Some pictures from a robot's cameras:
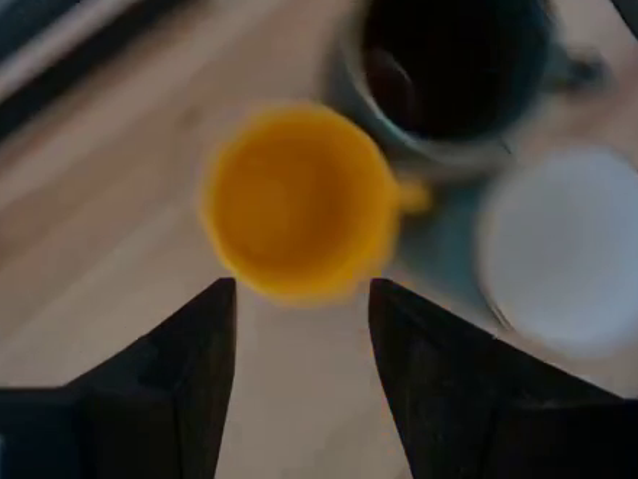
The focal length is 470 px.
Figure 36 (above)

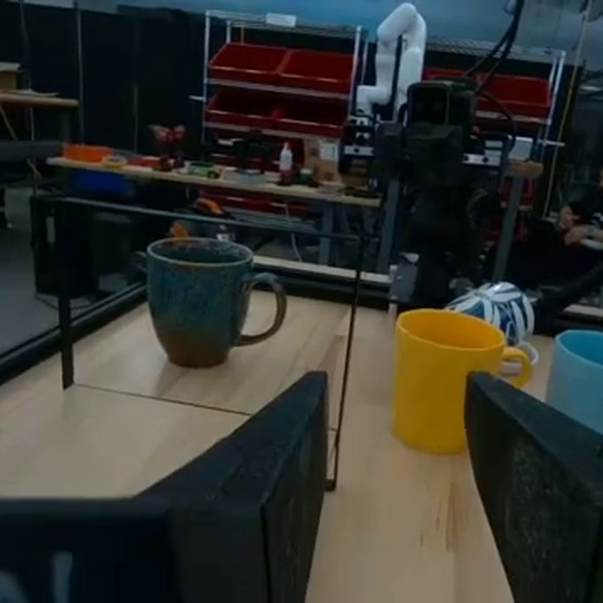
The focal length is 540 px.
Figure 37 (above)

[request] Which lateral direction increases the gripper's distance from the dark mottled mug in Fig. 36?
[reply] left
